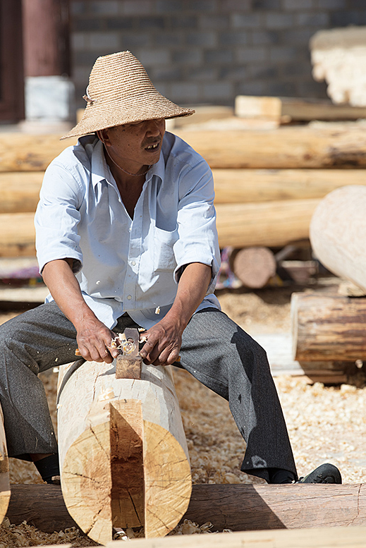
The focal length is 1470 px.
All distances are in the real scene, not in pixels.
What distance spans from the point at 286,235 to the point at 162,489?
774 cm

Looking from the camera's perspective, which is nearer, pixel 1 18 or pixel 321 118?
pixel 321 118

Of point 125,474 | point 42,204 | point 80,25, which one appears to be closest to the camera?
point 125,474

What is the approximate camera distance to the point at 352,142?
41.2 feet

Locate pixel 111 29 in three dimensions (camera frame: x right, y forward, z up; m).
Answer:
(-1.00, 20.57, 3.41)

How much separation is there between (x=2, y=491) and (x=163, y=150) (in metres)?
2.19

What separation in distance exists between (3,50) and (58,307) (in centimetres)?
1583

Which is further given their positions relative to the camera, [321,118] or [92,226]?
[321,118]

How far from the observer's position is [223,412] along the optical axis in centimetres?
867

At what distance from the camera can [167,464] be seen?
4738mm

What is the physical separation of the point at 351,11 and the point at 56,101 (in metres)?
4.96

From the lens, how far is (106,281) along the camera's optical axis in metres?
6.35

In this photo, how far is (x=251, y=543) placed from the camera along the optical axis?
4.06 meters

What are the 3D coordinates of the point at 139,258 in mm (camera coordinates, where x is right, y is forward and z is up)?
(-183, 6236, 66)

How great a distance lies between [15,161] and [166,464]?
25.1 feet

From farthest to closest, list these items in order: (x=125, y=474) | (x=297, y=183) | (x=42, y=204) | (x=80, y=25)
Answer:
(x=80, y=25), (x=297, y=183), (x=42, y=204), (x=125, y=474)

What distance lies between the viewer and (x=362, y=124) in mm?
13438

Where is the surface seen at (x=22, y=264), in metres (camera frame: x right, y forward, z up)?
(-1.72, 15.68, 0.11)

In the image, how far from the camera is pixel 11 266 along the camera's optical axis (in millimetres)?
15383

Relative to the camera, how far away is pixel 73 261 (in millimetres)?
5942

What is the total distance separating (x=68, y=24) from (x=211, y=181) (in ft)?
41.8

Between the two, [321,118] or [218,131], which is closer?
[218,131]

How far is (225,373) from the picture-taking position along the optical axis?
19.6 feet
